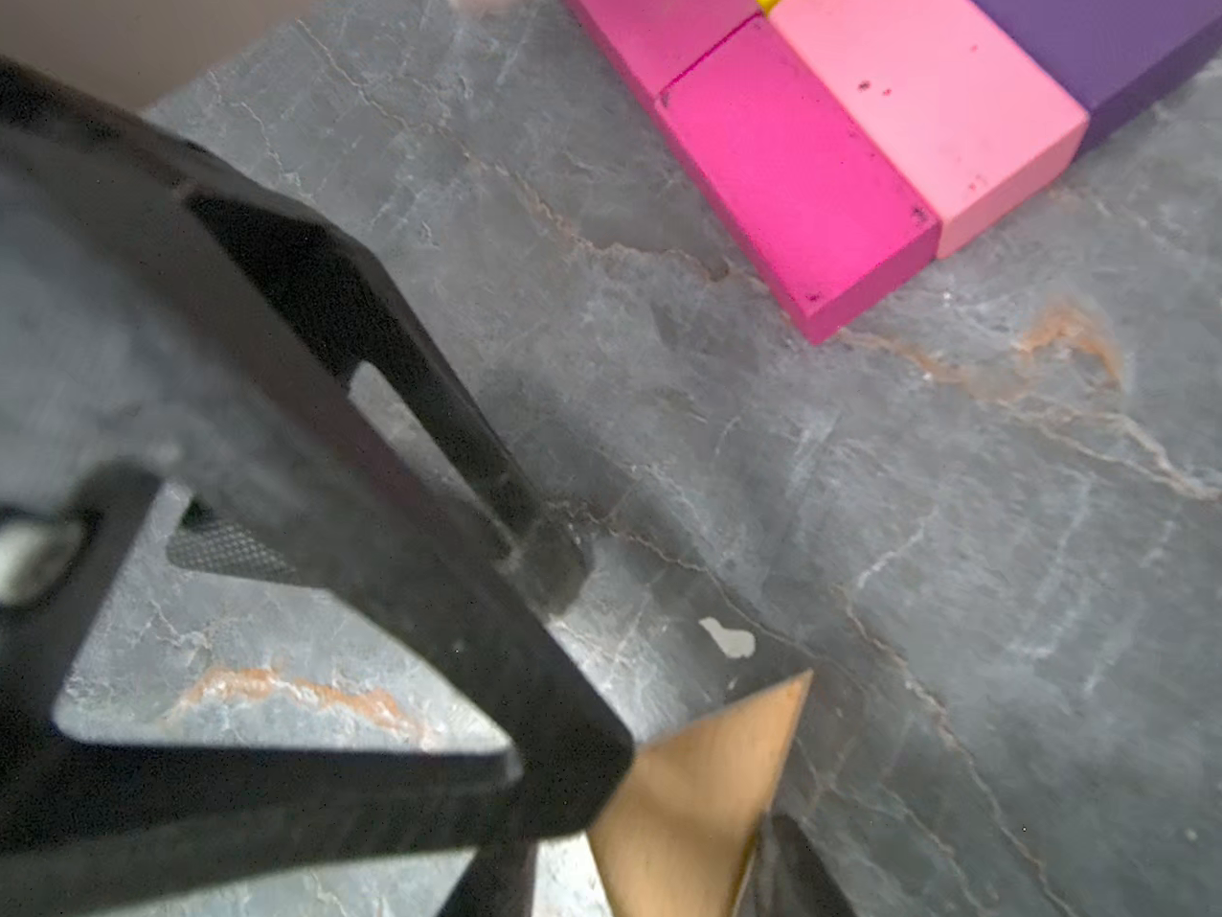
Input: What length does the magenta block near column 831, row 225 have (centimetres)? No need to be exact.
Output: 6
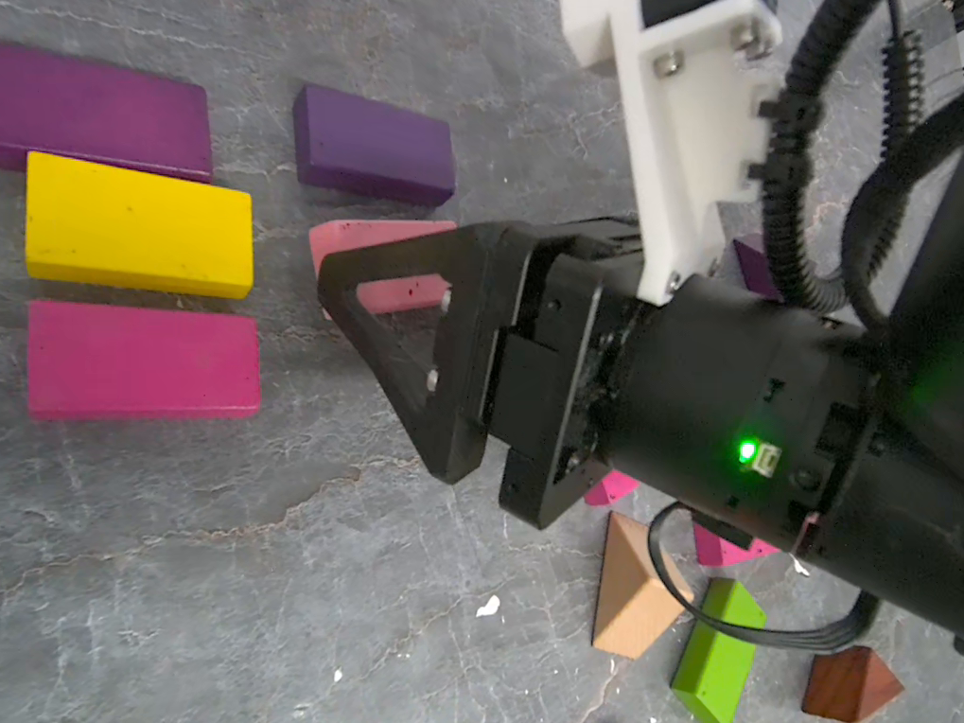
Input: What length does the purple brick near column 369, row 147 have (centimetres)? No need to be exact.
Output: 6
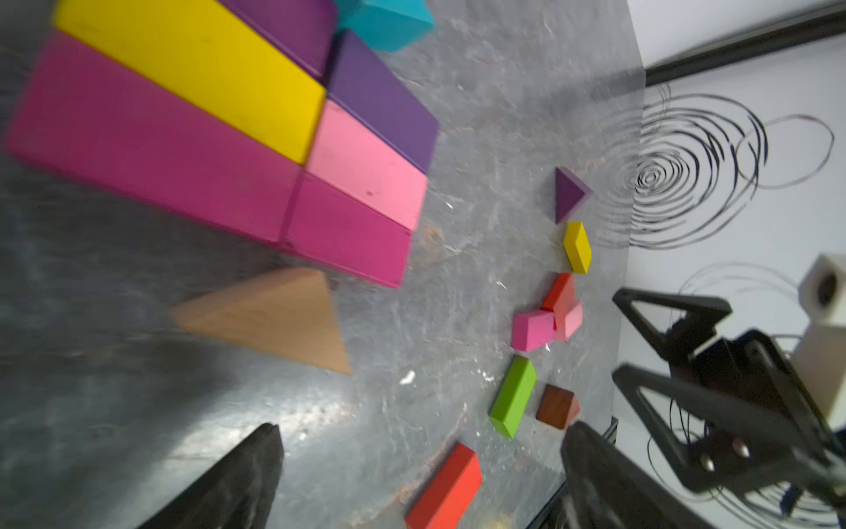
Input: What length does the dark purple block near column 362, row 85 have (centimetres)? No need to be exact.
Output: 6
